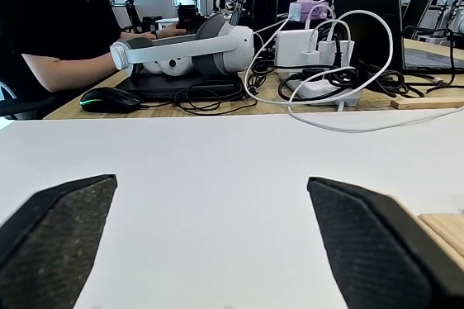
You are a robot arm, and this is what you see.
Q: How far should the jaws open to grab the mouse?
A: 5.0 cm
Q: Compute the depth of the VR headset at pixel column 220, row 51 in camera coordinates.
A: 48.8 cm
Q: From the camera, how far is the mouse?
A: 46.7 cm
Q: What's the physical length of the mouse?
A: 11.6 cm
